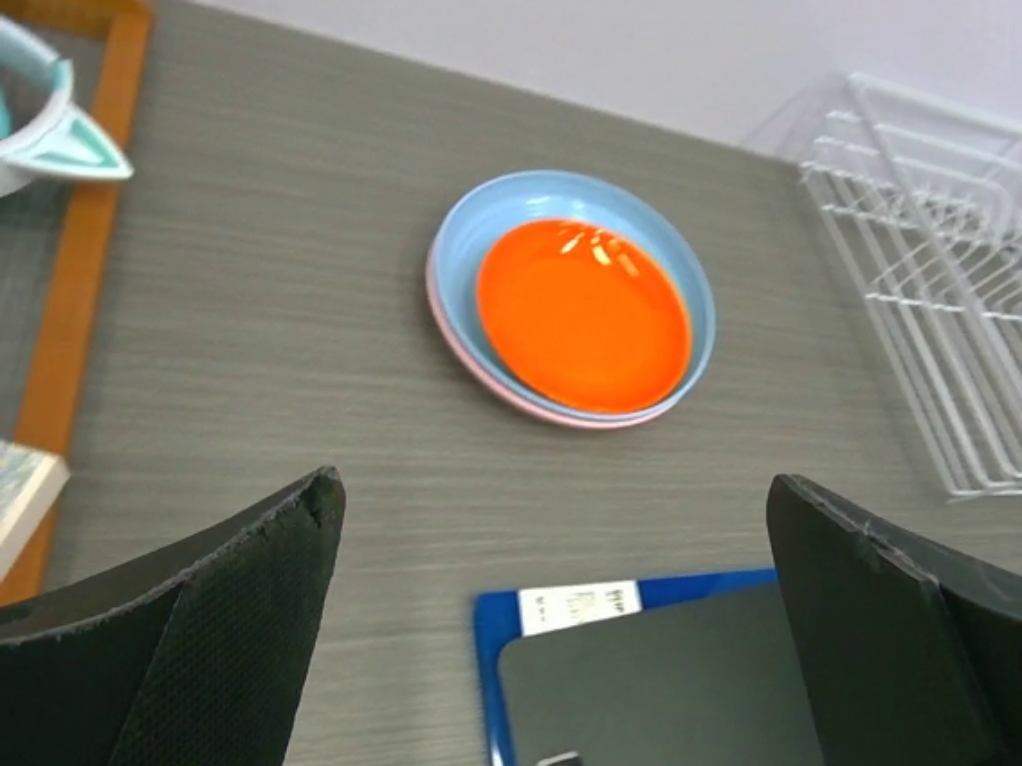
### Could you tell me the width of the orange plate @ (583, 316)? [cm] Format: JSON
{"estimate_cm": 15.1}

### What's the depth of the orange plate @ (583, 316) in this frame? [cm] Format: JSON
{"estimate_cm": 49.2}

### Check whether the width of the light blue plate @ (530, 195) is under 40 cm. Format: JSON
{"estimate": true}

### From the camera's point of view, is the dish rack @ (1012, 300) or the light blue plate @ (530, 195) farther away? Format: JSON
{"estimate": "dish rack"}

